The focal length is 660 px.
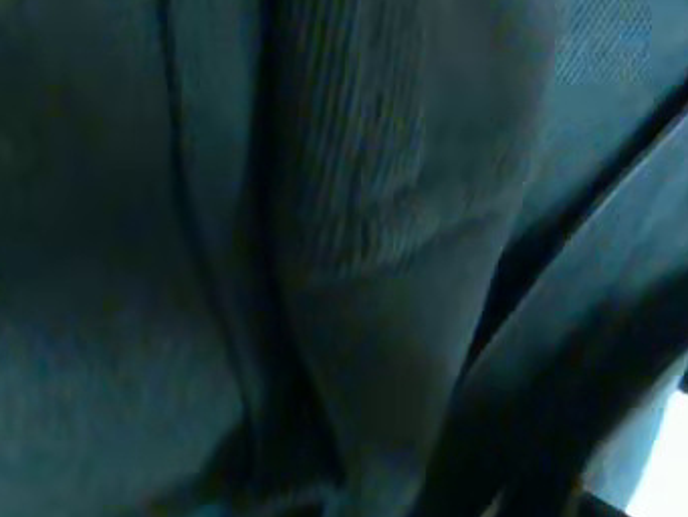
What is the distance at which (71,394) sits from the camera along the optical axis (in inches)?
3.12

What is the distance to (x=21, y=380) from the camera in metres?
0.08

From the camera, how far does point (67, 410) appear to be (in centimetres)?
7.9

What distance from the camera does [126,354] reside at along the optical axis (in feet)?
0.27

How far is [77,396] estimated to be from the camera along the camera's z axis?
0.261 feet
